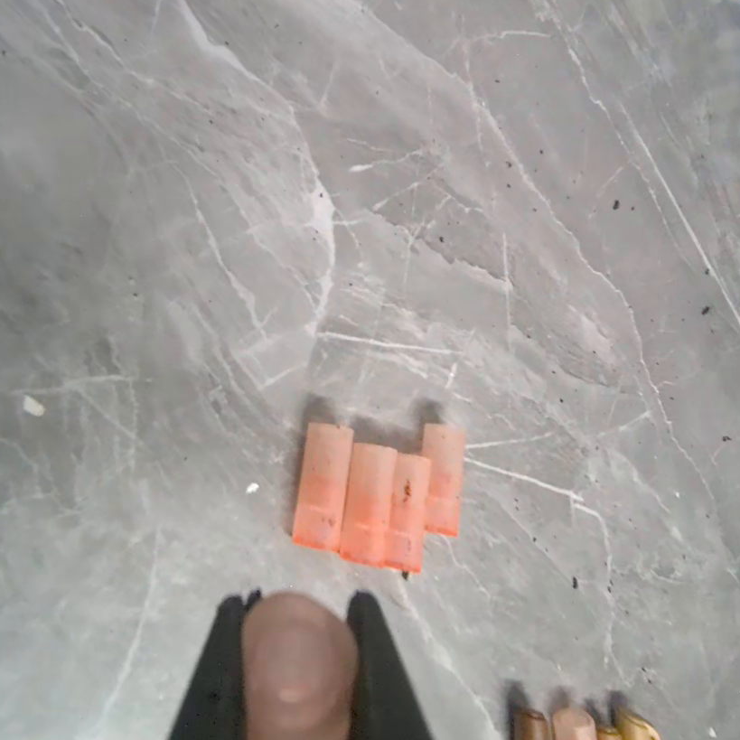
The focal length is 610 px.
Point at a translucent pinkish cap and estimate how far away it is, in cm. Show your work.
Location: (299, 683)
Endpoints: (244, 705), (351, 705)
Span in the image = 351 - 244 = 107 px
Physical span ≈ 1.3 cm
Depth = focal length * physical span / span in the image = 610 * 1.3 / 107 = 7.4 cm
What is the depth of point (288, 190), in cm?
21.6
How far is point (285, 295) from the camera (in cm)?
20.8
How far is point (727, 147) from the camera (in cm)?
42.1
